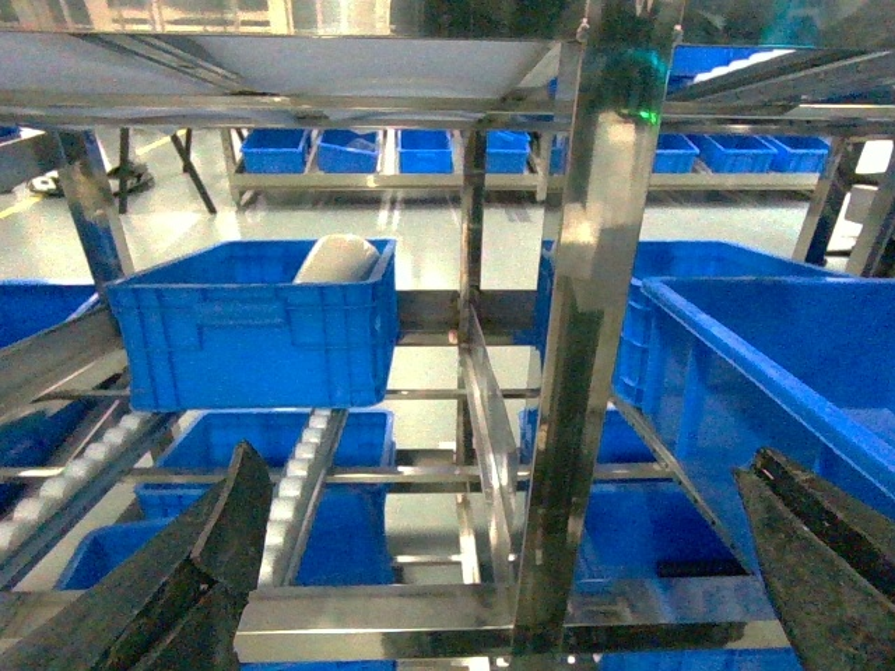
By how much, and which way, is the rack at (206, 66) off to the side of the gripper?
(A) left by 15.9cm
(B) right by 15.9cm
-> (A)
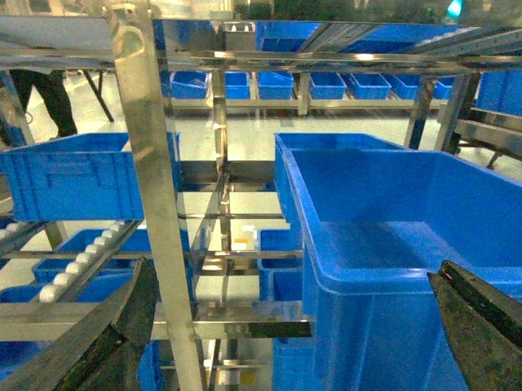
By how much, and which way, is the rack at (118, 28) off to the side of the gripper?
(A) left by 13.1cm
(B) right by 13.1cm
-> (A)
